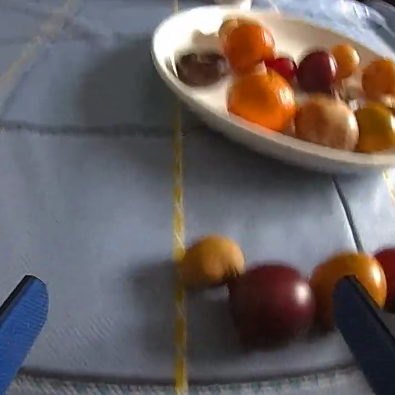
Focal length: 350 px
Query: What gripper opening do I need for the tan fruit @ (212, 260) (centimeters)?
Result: 3.2 cm
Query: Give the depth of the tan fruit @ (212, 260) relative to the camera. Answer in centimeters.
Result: 15.4 cm
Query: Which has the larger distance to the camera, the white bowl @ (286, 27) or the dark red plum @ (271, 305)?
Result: The white bowl
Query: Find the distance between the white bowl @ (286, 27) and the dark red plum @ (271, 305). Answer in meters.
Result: 0.334 m
